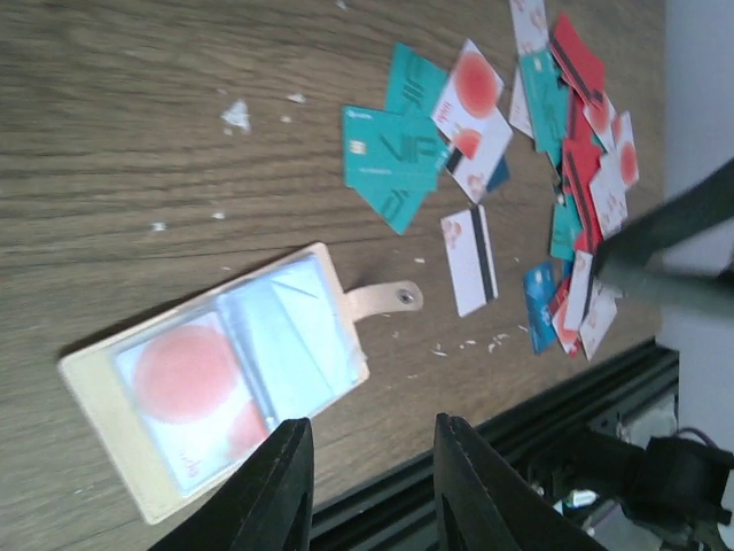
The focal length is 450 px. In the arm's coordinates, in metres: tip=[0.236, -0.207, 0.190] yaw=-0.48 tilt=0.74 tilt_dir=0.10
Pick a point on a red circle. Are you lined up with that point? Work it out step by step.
Red circle: pixel (187, 373)
Where the gripper would land if lowered straight down: (168, 332)
Gap right in the image ≈ 0.009 m
Gap up in the image ≈ -0.024 m
Image right, in the arm's axes = (cos(yaw), sin(yaw)) = (cos(-0.48), sin(-0.48)) = (0.887, -0.462)
Image up, in the arm's axes = (-sin(yaw), cos(yaw)) = (0.462, 0.887)
Move = gap right × image right + gap up × image up = 0.009 × (0.887, -0.462) + (-0.024) × (0.462, 0.887) = (-0.003, -0.025) m
Target = tip + move = (0.236, -0.207) + (-0.003, -0.025) = (0.233, -0.232) m
Distance to move = √((-0.003)² + (-0.025)²) = 0.025 m
Lined up (within 0.02 m)? 0.025 ≥ 0.02, so no
